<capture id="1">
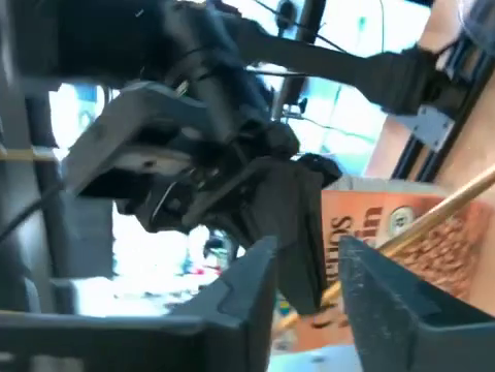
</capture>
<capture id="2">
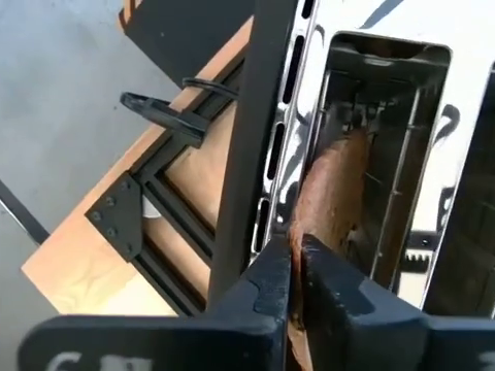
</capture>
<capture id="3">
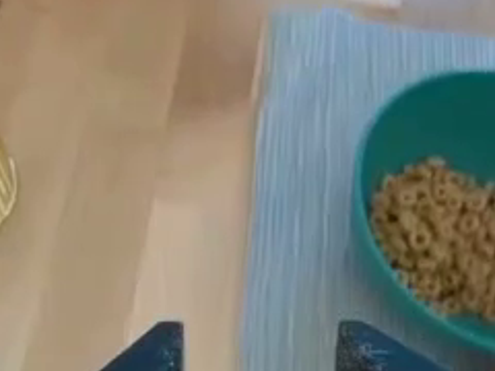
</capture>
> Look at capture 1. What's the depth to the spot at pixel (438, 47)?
0.516 m.
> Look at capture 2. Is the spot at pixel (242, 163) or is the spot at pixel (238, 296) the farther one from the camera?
The spot at pixel (242, 163).
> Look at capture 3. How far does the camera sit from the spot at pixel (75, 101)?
0.407 m.
